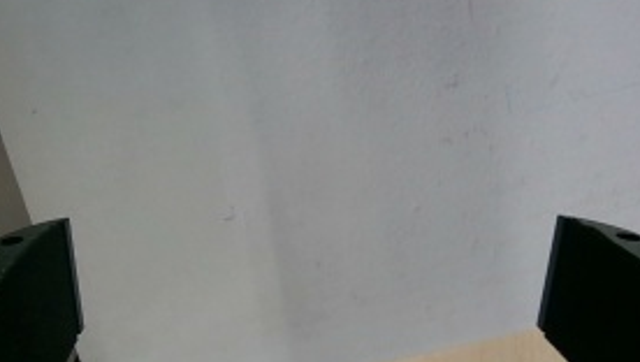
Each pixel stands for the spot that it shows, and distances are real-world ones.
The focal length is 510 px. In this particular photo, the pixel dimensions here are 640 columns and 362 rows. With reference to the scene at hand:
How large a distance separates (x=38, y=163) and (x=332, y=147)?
0.15 meters

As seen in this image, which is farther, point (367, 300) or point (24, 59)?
point (367, 300)

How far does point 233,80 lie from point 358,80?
6.1 centimetres

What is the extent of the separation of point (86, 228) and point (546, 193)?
238mm

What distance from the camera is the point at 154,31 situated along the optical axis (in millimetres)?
235

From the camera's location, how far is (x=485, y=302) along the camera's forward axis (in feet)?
0.93

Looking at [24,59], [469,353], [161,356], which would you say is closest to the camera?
[24,59]

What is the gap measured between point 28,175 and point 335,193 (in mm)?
154

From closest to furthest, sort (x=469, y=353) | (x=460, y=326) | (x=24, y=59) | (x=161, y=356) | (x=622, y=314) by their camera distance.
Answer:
(x=622, y=314) → (x=24, y=59) → (x=161, y=356) → (x=460, y=326) → (x=469, y=353)

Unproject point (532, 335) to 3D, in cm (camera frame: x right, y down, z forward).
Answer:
(12.3, 9.1, 30.8)

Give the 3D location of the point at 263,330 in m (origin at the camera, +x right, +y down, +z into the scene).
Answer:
(-0.031, 0.081, 0.267)

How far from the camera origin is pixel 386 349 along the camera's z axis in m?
0.28

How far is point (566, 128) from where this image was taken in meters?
0.27

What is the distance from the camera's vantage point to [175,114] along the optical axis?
24.2 centimetres

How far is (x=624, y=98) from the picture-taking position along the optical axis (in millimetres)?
276

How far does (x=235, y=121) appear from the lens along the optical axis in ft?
0.81

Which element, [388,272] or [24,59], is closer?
[24,59]

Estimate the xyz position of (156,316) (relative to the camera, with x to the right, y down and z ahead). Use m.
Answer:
(-0.087, 0.072, 0.257)

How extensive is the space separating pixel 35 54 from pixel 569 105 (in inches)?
10.38

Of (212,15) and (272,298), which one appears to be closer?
(212,15)

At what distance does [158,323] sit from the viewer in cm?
25.7

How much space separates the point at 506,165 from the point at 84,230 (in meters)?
0.22

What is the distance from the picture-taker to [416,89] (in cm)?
25.9
